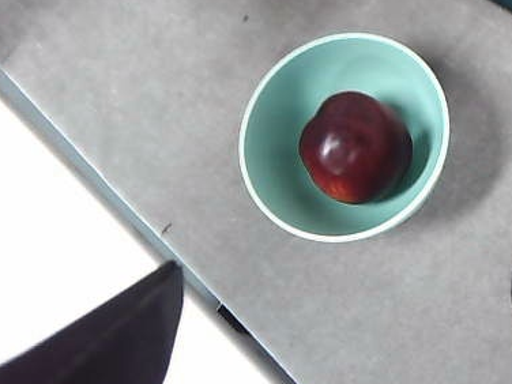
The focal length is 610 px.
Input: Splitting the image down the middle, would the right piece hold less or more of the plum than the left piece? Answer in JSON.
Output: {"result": "more"}
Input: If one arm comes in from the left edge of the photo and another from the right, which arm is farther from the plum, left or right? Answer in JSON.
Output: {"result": "left"}
